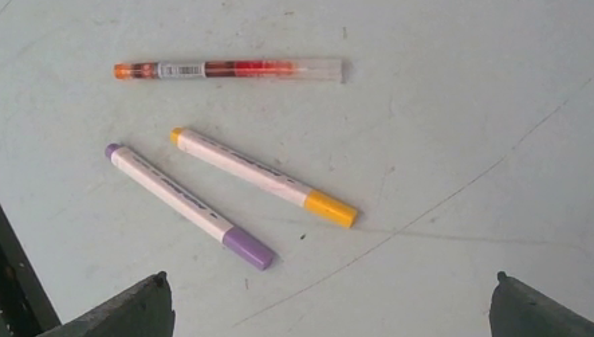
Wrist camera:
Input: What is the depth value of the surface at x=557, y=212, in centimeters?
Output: 33.0cm
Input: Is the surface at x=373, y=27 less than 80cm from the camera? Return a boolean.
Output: true
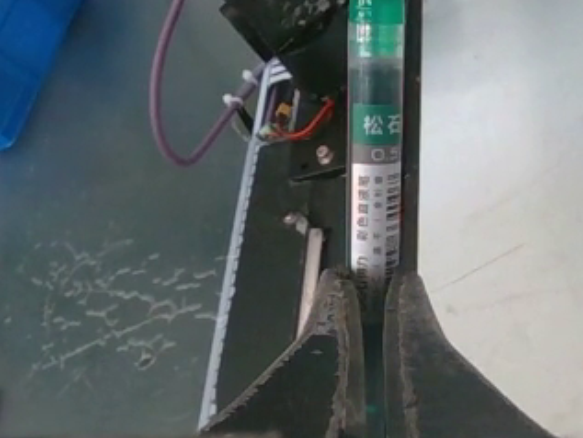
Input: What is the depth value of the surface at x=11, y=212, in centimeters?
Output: 80.2cm
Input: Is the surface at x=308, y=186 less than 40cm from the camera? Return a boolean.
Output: false
